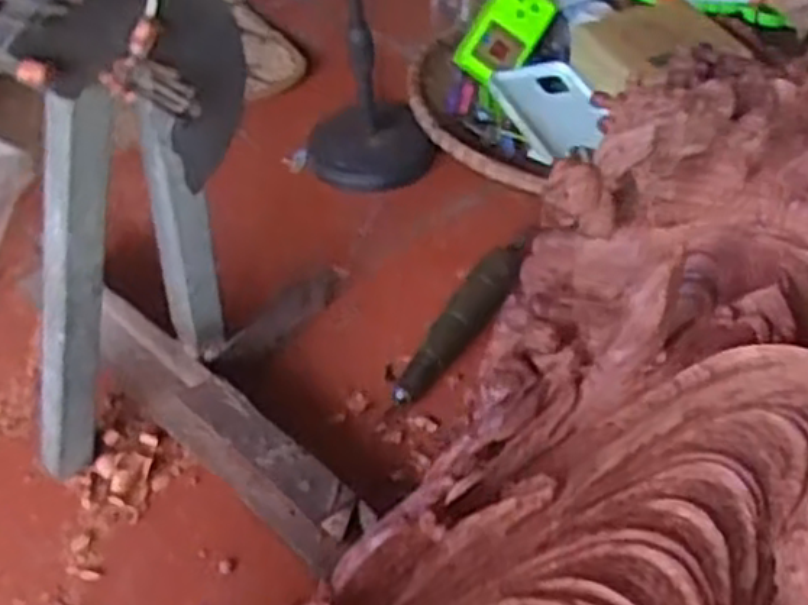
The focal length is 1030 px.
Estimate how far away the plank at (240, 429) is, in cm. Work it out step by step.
Edges: (102, 311), (349, 545)
Actual span ~ 22.0 cm
Span in the image = sqrt((349 - 102)**2 + (545 - 311)**2) = 340 px
Distance from the camera = focal length * actual span / span in the image = 1030 * 22.0 / 340 = 66.6 cm
